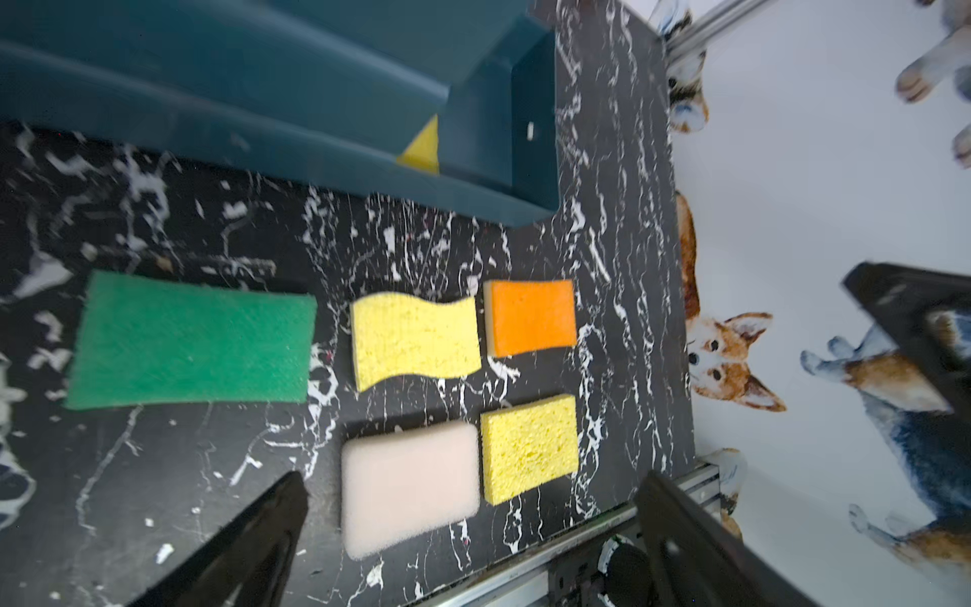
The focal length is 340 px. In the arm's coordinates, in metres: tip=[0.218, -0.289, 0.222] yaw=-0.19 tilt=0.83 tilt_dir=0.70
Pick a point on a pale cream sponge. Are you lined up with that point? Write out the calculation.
Pale cream sponge: at (409, 475)
Where the gripper would land if it went straight down: (323, 399)
Gap right in the image ≈ 0.062 m
Gap up in the image ≈ -0.056 m
Image right, in the arm's axes = (cos(yaw), sin(yaw)) = (cos(-0.19), sin(-0.19)) = (0.982, -0.189)
Image up, in the arm's axes = (-sin(yaw), cos(yaw)) = (0.189, 0.982)
Move = gap right × image right + gap up × image up = 0.062 × (0.982, -0.189) + (-0.056) × (0.189, 0.982) = (0.050, -0.067) m
New position = tip + move = (0.218, -0.289) + (0.050, -0.067) = (0.268, -0.356) m
Distance to move = √(0.050² + (-0.067)²) = 0.084 m
Lined up (within 0.02 m)? 0.084 ≥ 0.02, so no
